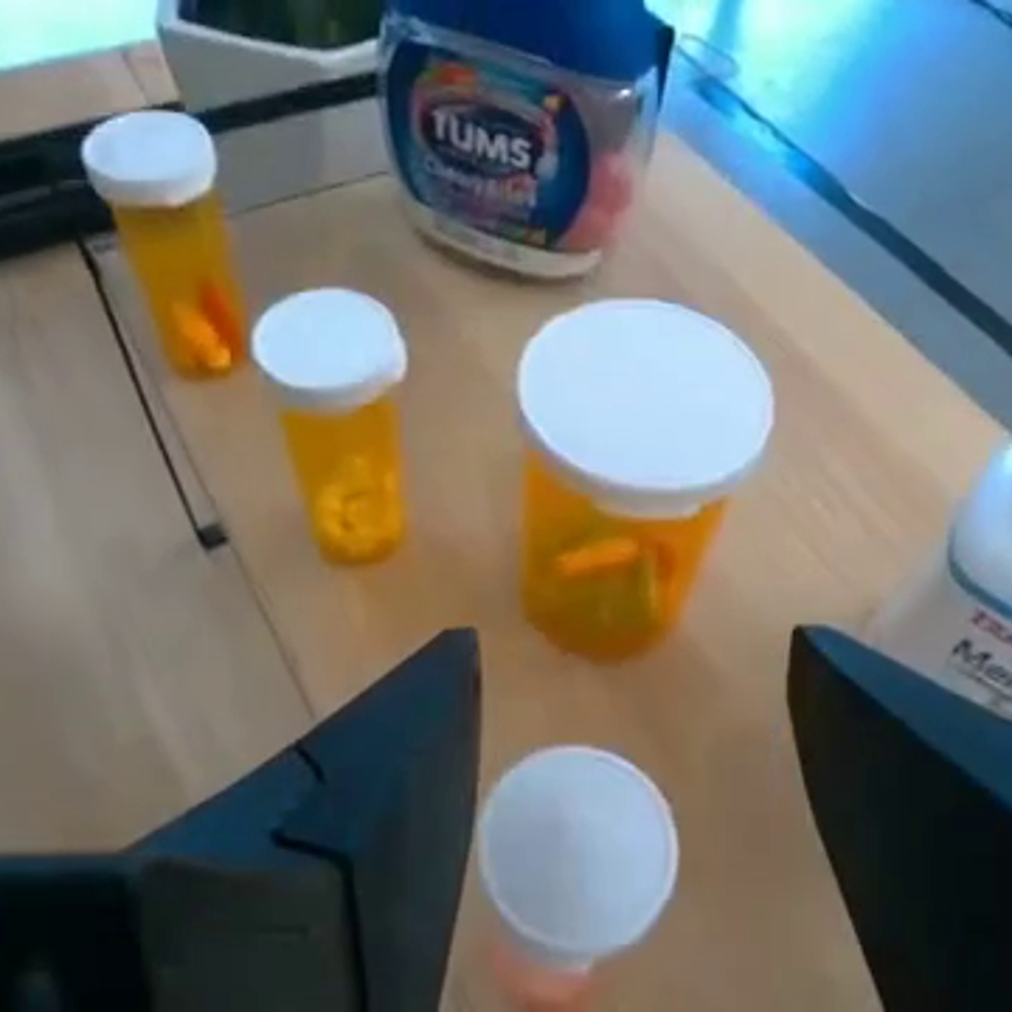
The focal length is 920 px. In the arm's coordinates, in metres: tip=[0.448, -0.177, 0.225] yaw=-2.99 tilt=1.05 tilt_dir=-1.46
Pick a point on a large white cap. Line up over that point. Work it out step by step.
Large white cap: pixel (574, 827)
Going straight down, the gripper lands at: (630, 736)
Gap right in the picture ≈ -0.008 m
Gap up in the picture ≈ -0.012 m
Picture right, in the arm's axes = (cos(yaw), sin(yaw)) = (cos(-2.99), sin(-2.99)) = (-0.989, -0.151)
Picture up, in the arm's axes = (-sin(yaw), cos(yaw)) = (0.151, -0.989)
Move = gap right × picture right + gap up × picture up = -0.008 × (-0.989, -0.151) + (-0.012) × (0.151, -0.989) = (0.006, 0.013) m
New position = tip + move = (0.448, -0.177) + (0.006, 0.013) = (0.454, -0.164) m
Length of the move = √(0.006² + 0.013²) = 0.014 m
Lined up already (within 0.02 m)? 0.014 < 0.02, so yes
